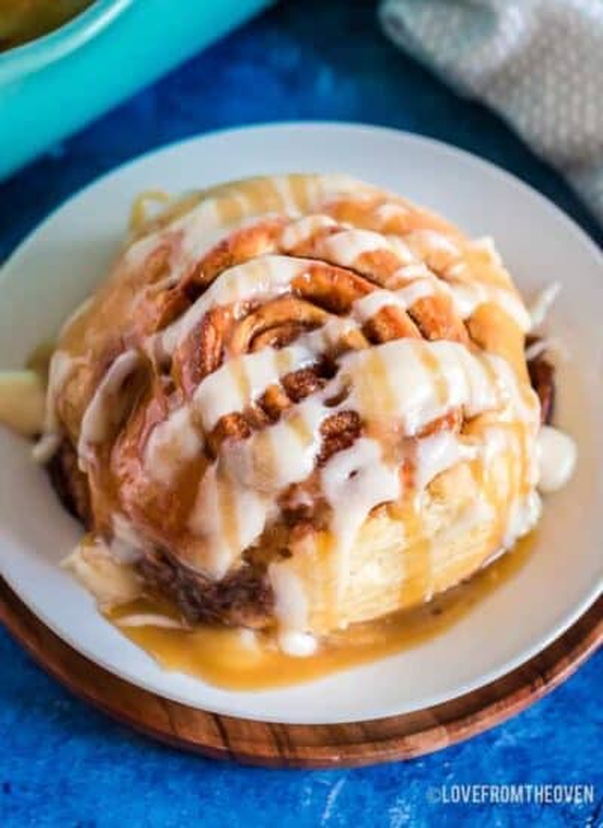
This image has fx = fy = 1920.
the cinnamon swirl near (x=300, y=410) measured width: 10 cm.
